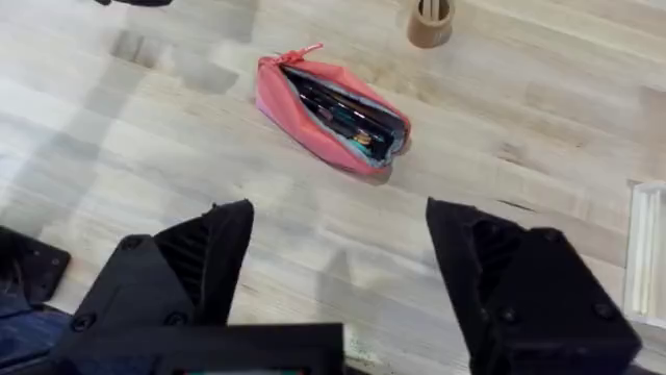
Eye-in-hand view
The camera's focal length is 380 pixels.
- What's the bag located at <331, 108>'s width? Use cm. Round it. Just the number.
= 12
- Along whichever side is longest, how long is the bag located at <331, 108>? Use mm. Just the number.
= 214
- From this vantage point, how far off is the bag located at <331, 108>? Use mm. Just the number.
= 518
